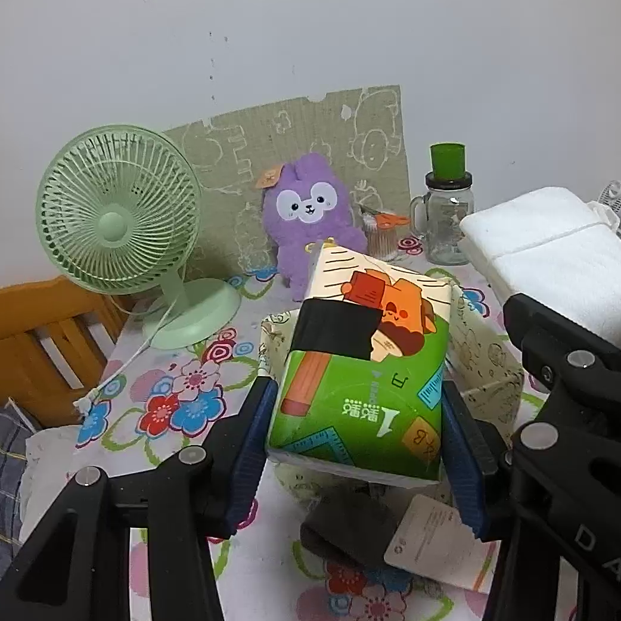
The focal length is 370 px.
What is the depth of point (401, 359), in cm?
10.6
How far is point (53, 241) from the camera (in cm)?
33.4
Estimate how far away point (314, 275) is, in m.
0.116
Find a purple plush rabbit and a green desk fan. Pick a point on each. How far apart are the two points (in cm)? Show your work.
Purple plush rabbit: at (306, 206), depth: about 52.7 cm
Green desk fan: at (117, 198), depth: about 33.6 cm
Offset across the image: about 19.3 cm
Depth offset = 52.7 - 33.6 = 19.1 cm
Straight-line distance = sqrt(offset across the image^2 + depth offset^2) = sqrt(19.3^2 + 19.1^2) = 27.2 cm
